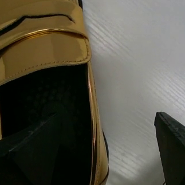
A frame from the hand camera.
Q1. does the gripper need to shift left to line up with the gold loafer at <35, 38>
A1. yes

